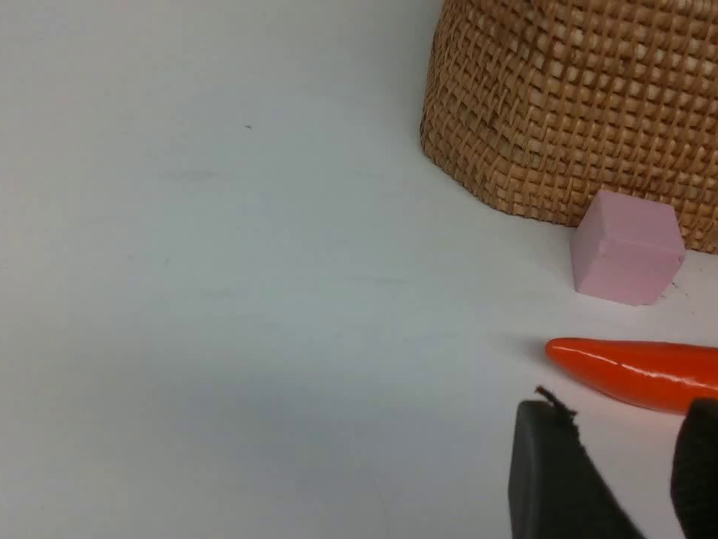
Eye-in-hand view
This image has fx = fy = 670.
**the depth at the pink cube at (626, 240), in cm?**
Approximately 28 cm.

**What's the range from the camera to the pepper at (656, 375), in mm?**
The pepper at (656, 375) sits about 253 mm away.

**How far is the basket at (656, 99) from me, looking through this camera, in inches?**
The basket at (656, 99) sits about 11 in away.

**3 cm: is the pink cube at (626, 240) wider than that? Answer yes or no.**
Yes

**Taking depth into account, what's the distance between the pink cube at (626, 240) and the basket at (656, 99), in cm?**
They're about 6 cm apart.

